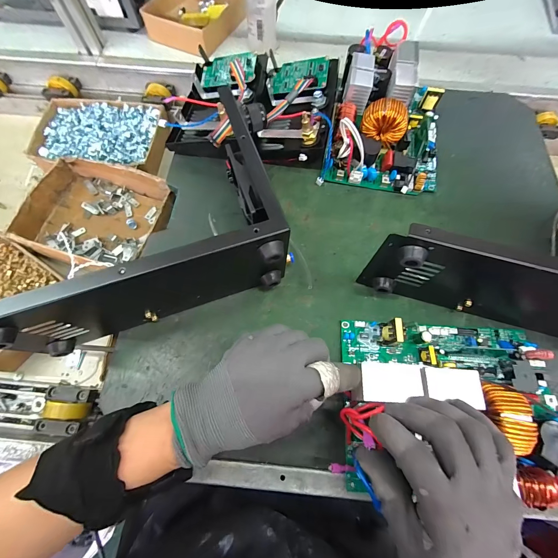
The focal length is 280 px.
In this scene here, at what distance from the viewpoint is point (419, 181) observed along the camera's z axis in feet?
1.301

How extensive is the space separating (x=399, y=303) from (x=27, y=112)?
78.2 centimetres

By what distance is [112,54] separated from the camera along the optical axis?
52.6cm

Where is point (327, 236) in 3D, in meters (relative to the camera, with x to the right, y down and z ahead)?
(0.067, -0.059, 0.382)

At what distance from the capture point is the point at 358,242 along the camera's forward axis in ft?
1.245

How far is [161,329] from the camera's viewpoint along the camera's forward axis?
1.088ft

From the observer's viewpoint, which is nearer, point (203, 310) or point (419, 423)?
point (419, 423)

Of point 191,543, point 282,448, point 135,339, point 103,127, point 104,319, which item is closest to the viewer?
point 191,543

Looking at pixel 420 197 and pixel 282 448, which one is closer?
pixel 282 448

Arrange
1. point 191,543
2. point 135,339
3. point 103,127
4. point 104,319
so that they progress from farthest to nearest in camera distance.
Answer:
point 103,127 > point 104,319 > point 135,339 > point 191,543

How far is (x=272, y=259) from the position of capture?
25.8 cm

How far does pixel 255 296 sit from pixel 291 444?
0.168 meters

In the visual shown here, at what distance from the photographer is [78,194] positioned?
481 millimetres

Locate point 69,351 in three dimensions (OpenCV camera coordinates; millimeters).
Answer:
(-228, 78, 300)

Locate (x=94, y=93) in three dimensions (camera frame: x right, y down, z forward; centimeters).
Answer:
(-37.1, -37.2, 55.3)

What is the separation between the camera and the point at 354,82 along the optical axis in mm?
387

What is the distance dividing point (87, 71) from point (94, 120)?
0.120 meters

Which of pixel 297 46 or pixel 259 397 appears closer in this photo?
pixel 259 397

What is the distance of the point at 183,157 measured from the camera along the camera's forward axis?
424mm

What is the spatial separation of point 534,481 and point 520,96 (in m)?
0.613

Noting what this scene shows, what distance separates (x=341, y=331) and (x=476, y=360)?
156 mm

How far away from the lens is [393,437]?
19.0 centimetres

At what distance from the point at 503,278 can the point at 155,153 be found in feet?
1.853
